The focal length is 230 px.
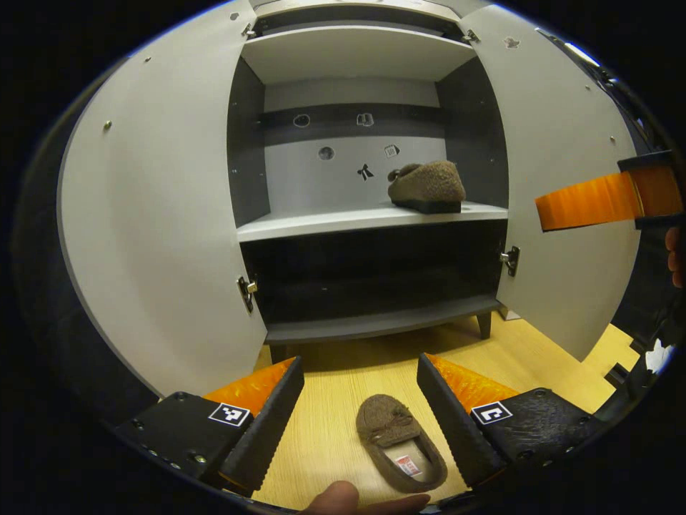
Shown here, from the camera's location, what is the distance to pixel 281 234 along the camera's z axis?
0.311 m

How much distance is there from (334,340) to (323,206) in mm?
372

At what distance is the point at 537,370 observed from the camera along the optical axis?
26.6cm

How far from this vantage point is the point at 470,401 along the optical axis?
0.072 m

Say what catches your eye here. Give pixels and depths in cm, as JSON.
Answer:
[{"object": "floor", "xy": [339, 386], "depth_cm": 35.2}]

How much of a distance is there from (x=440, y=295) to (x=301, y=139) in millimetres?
527

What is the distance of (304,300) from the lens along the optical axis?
45.8 centimetres

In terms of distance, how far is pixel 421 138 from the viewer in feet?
1.676

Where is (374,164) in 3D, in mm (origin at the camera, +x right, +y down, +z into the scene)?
(74, -268, 534)

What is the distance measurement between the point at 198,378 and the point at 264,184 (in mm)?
484

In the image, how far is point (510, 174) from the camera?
295 millimetres

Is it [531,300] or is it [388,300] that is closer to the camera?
[531,300]

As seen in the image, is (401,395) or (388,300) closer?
(401,395)

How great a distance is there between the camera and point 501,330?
41.7 centimetres

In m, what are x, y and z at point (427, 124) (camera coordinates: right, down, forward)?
(0.221, -0.419, 0.496)

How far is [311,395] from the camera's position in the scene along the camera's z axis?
335mm

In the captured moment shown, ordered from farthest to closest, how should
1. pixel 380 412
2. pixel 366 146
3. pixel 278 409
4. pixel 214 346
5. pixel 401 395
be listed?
pixel 366 146 → pixel 401 395 → pixel 380 412 → pixel 214 346 → pixel 278 409
